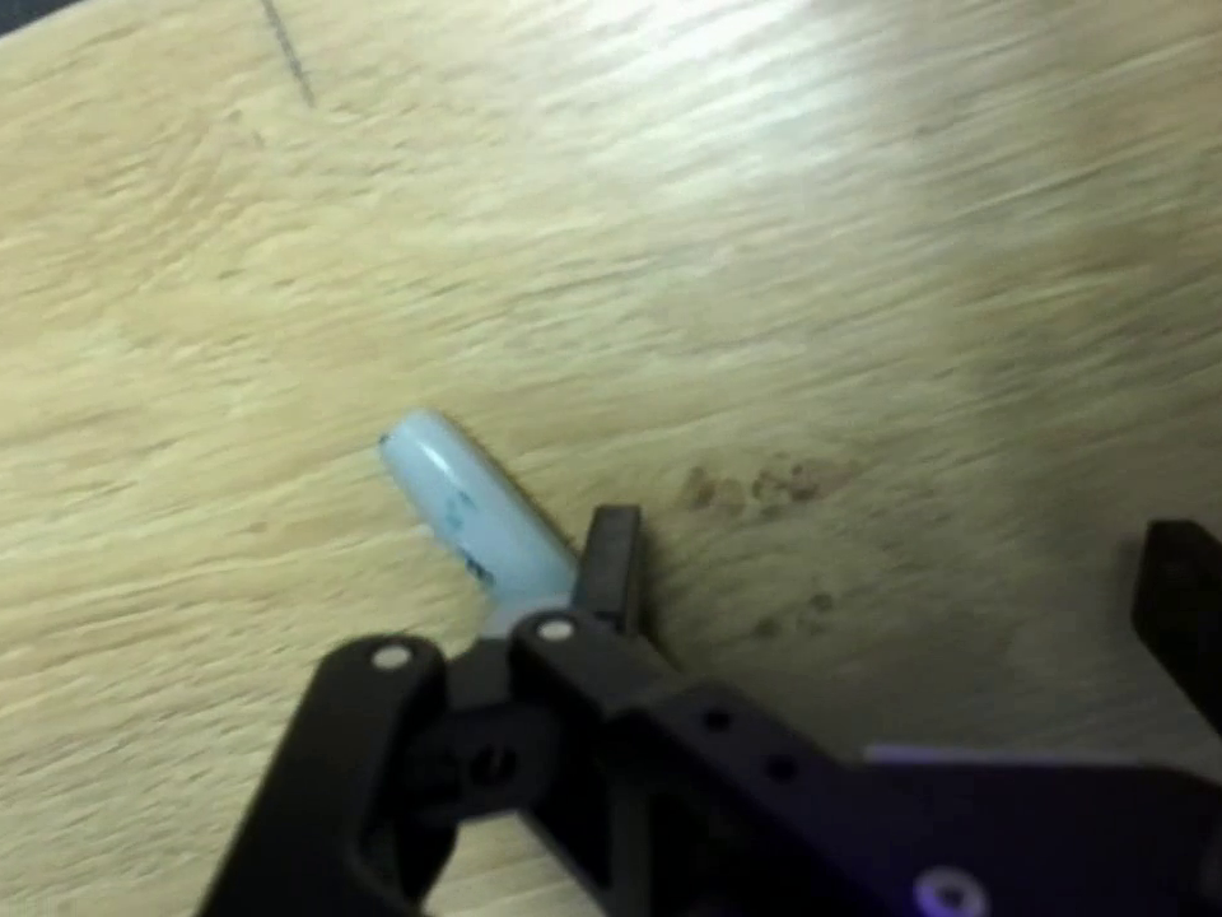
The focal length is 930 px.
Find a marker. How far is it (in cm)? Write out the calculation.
Pixel: (467, 503)
Edges: (438, 537), (520, 489)
Size in pixels = √((520 − 438)² + (537 − 489)²) = 95 px
Actual size ≈ 1.7 cm
Distance = focal length × actual size ÷ size in pixels = 930 × 1.7 ÷ 95 = 16.6 cm
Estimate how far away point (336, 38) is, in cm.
15.9
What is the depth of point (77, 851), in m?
0.196
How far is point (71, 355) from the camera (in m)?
0.171
